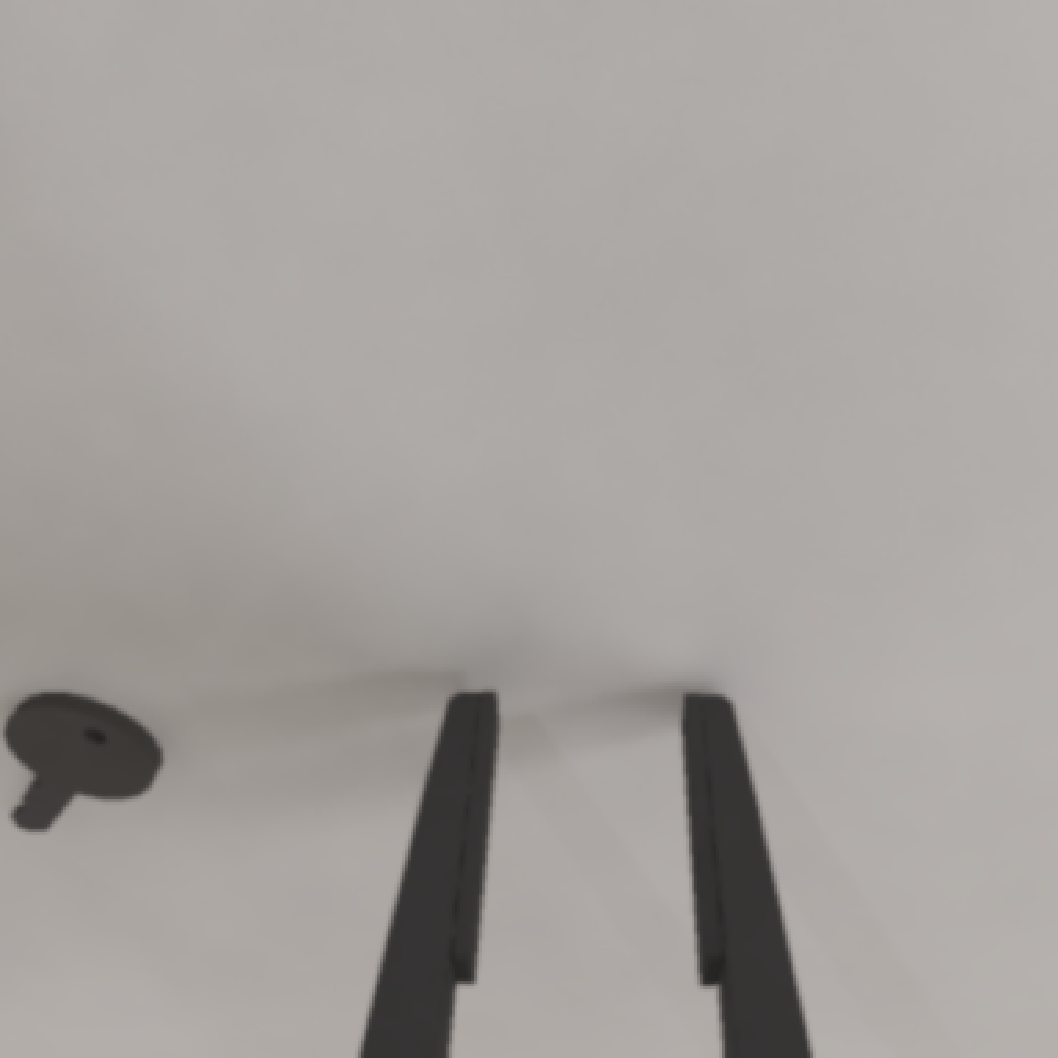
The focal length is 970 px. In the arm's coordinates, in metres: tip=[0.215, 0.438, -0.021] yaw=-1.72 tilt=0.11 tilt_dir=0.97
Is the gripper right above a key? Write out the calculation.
Key: pixel (78, 753)
Where the gripper would land: (592, 691)
Gap right in the image ~ -0.089 m
Gap up in the image ~ -0.026 m
Image right, in the arm's axes = (cos(yaw), sin(yaw)) = (cos(-1.72), sin(-1.72)) = (-0.149, -0.989)
Image up, in the arm's axes = (-sin(yaw), cos(yaw)) = (0.989, -0.149)
Move = gap right * image right + gap up * image up = -0.089 * (-0.149, -0.989) + (-0.026) * (0.989, -0.149) = (-0.012, 0.092) m
Goal = tip + move = (0.215, 0.438) + (-0.012, 0.092) = (0.203, 0.530) m
Length of the move = sqrt((-0.012)**2 + 0.092**2) = 0.093 m
Lined up (within 0.02 m)? 0.093 >= 0.02, so no
